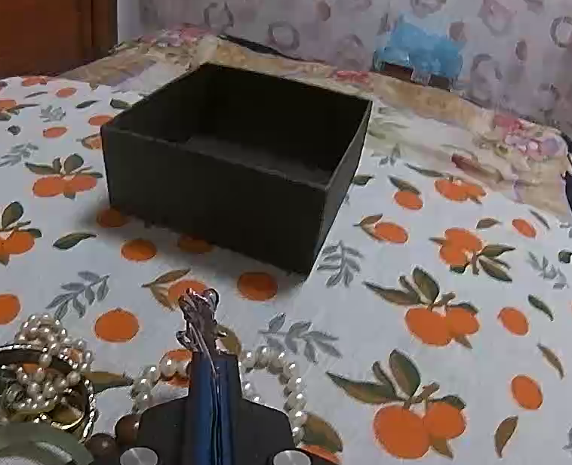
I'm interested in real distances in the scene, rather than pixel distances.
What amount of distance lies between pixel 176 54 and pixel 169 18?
101.8 centimetres

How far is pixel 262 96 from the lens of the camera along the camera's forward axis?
32.4 cm

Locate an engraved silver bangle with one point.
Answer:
(6, 424)

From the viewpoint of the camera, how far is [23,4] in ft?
3.126

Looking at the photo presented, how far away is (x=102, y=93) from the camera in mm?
399

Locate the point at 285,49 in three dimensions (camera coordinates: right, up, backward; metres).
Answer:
(0.018, 0.865, -2.094)

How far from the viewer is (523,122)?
130.9 centimetres

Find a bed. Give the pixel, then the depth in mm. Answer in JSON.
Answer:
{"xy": [480, 387], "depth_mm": 204}

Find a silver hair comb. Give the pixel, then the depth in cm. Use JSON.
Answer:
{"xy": [202, 318], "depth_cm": 14.0}

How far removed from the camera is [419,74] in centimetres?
182.2

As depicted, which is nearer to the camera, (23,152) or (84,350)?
(84,350)

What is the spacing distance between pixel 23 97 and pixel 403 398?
0.416m

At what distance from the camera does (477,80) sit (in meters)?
1.896

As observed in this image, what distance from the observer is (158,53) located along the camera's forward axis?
1.276 m

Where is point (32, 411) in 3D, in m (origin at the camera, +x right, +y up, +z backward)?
(-0.096, -0.069, -0.150)

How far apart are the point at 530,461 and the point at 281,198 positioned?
0.173 metres

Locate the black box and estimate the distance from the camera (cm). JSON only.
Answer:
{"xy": [238, 191], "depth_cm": 22.7}

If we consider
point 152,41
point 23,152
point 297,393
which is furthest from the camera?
point 152,41

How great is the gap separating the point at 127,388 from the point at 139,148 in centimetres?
12.2

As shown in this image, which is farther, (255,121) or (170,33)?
(170,33)

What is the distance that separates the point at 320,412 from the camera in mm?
185
